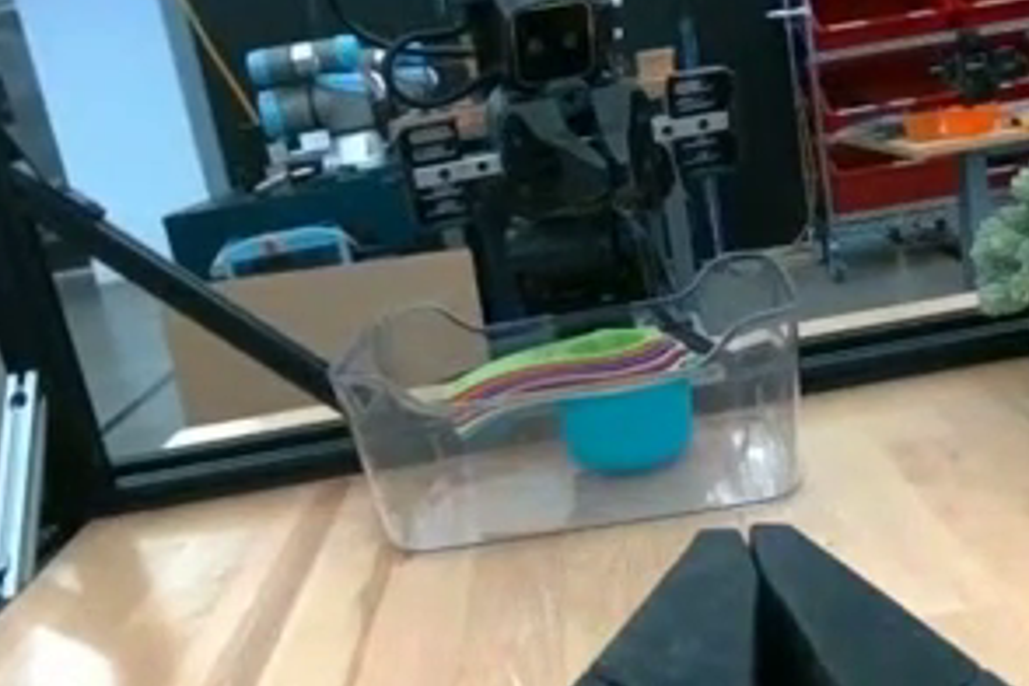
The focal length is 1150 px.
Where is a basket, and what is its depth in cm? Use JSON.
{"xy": [589, 453], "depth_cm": 57.7}
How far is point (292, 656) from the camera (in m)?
0.524
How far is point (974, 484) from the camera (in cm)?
57.9
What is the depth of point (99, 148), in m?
4.486
